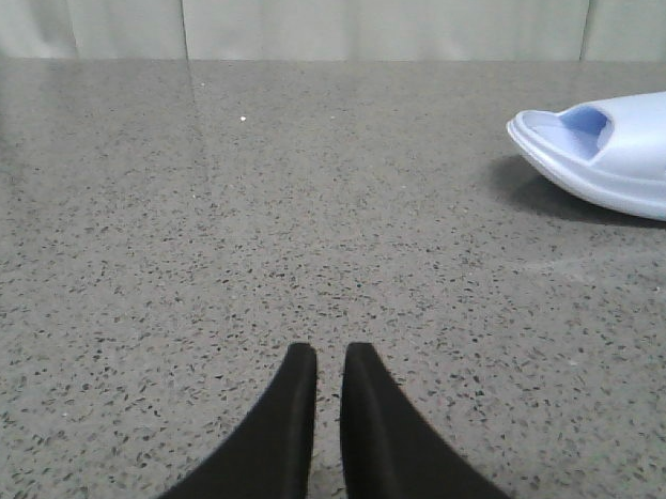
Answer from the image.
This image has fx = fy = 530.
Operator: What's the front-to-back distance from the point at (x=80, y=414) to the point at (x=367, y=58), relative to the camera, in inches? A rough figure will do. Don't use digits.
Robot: Sixteen inches.
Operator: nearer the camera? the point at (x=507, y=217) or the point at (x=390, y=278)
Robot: The point at (x=390, y=278).
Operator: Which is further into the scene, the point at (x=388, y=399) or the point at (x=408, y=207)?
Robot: The point at (x=408, y=207).
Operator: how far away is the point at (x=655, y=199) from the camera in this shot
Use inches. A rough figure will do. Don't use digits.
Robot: Ten inches.
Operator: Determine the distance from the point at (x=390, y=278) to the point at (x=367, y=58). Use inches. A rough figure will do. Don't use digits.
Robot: Sixteen inches.
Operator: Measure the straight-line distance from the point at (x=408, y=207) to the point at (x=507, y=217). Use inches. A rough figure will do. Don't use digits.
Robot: Two inches.
